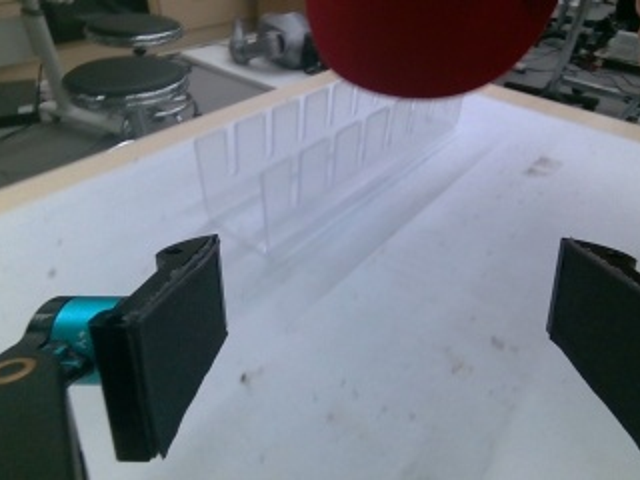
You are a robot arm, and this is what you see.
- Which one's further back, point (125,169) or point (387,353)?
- point (125,169)
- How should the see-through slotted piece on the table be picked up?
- Gently, by a thin wall, without squeezing hard.
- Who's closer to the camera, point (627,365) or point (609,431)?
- point (627,365)
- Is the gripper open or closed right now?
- The gripper is open, with a wide gap between its two dark jaws.
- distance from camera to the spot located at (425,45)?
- 23.6 cm
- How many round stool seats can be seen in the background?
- There are two round stool seats in the background.
